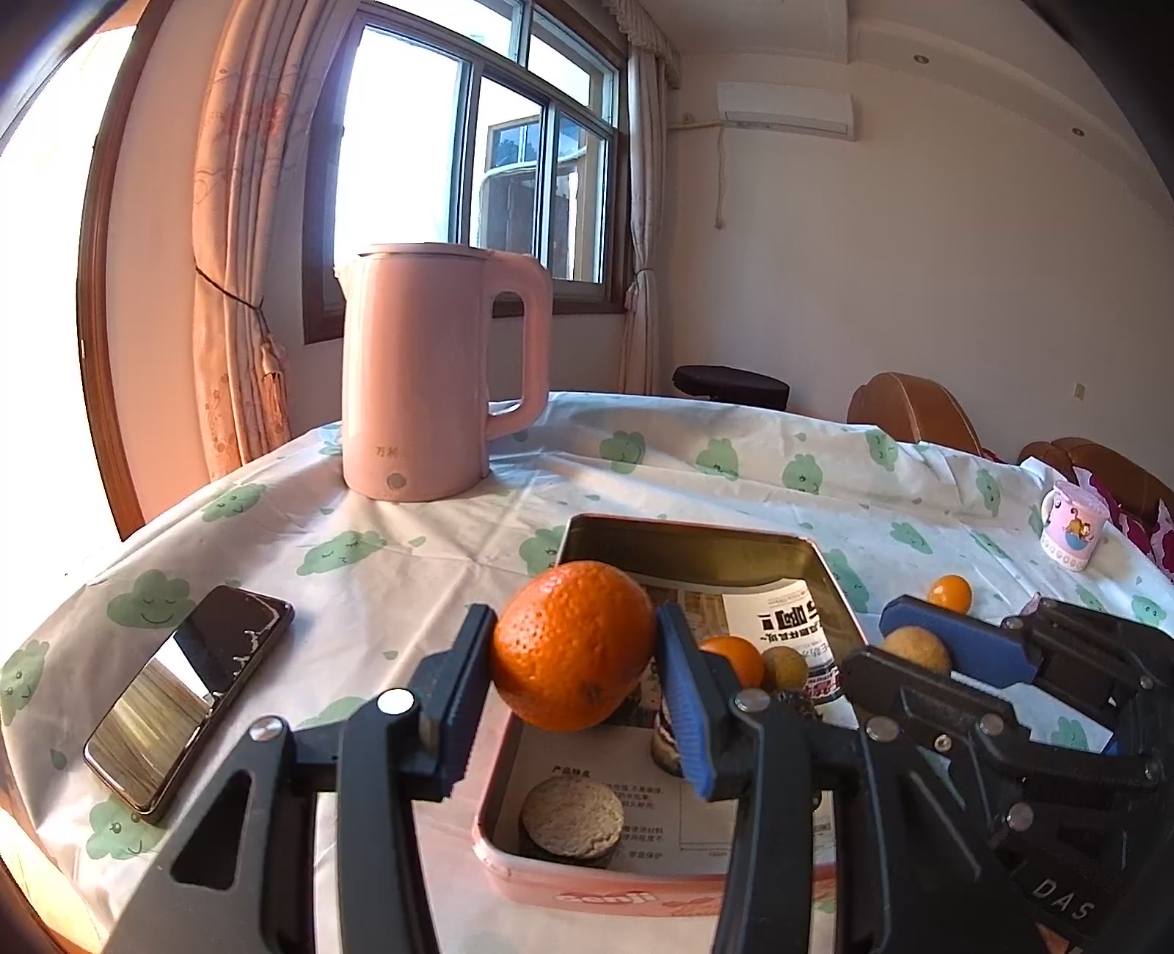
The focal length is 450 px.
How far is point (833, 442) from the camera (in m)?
0.43
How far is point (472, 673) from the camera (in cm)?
9.0
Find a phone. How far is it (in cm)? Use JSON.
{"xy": [202, 647], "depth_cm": 17.4}
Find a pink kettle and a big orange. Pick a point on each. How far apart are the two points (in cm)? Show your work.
Pink kettle: at (417, 422), depth ≈ 34.2 cm
Big orange: at (577, 634), depth ≈ 9.4 cm
Offset across the image ≈ 15.7 cm
Depth offset = 34.2 - 9.4 = 24.8 cm
Total distance = √(offset across the image² + depth offset²) = √(15.7² + 24.8²) = 29.4 cm
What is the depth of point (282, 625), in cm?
20.6
